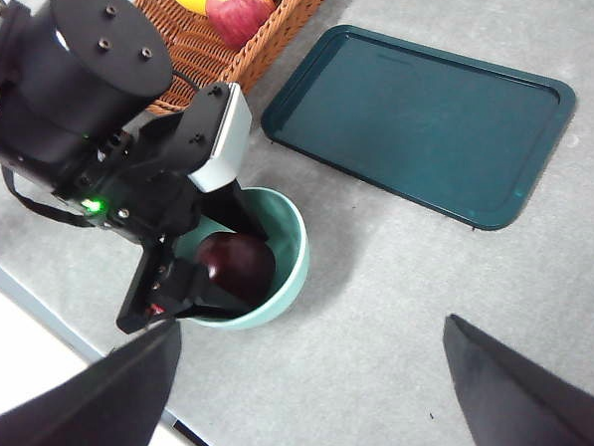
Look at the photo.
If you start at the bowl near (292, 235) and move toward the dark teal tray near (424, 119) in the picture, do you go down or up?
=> Up.
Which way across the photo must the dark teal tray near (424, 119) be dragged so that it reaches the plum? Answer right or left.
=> Left.
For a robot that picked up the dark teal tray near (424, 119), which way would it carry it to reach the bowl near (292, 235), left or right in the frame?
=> Left.
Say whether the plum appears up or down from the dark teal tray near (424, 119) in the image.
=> Down.
